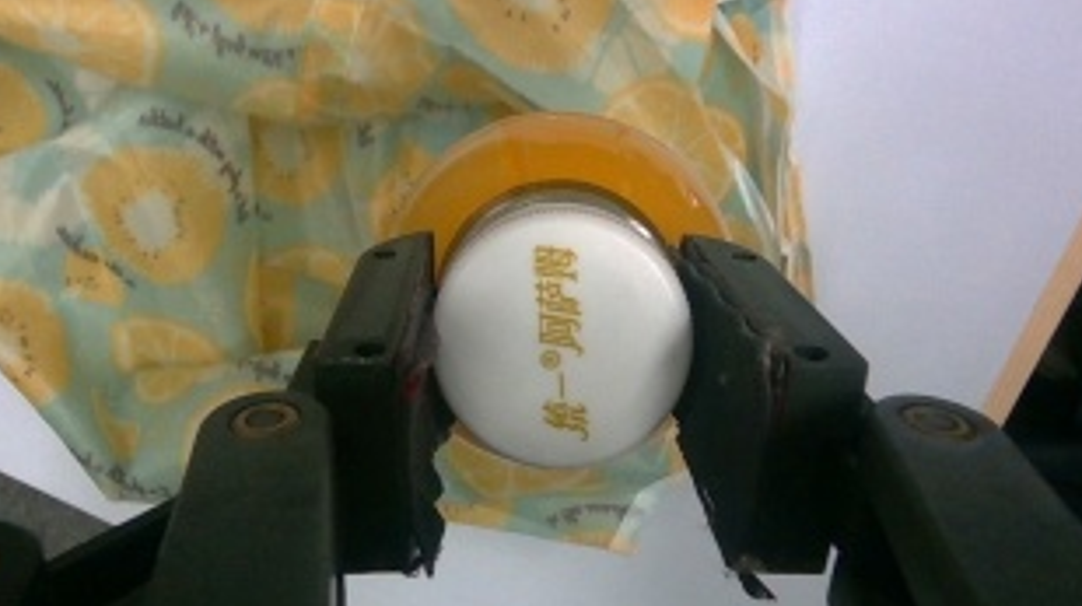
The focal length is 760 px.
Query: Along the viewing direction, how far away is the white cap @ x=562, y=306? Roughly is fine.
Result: 9 centimetres
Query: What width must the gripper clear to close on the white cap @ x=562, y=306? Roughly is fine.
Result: 3 centimetres
